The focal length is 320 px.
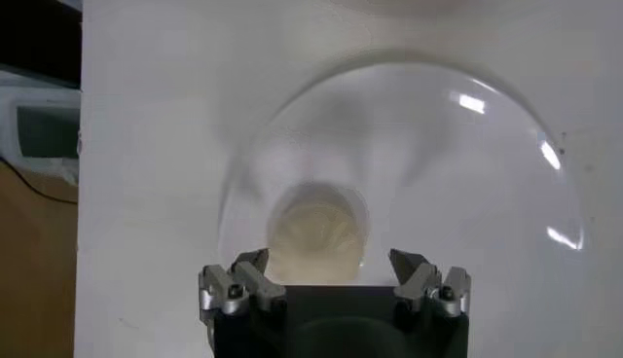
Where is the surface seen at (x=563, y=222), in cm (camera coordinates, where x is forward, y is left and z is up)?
(28.9, -22.7, -3.8)

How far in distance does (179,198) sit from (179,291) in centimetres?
8.1

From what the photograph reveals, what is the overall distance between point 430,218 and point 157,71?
10.82 inches

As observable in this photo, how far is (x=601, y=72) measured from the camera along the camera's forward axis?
0.29 metres

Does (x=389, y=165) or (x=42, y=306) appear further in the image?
(x=42, y=306)

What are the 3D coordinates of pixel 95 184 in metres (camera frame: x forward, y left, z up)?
(0.276, 0.192, -0.003)

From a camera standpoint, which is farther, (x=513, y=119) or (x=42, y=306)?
(x=42, y=306)

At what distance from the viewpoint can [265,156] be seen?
26.7 centimetres

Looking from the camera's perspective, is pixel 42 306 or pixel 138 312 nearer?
pixel 138 312

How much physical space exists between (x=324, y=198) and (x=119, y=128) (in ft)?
0.62

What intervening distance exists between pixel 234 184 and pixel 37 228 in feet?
2.96

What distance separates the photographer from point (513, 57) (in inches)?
11.43

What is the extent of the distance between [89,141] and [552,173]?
1.348 feet

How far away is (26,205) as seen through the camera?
84.4 cm

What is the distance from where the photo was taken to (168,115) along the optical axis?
0.912 ft

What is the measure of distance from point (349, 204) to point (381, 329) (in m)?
0.15

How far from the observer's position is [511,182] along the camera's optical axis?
28.6cm

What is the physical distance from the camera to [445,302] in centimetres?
14.5

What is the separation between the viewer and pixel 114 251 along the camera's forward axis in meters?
0.28

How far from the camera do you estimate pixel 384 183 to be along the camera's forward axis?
281 millimetres

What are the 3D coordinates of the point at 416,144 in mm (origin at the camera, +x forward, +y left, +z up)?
(276, -88, 31)
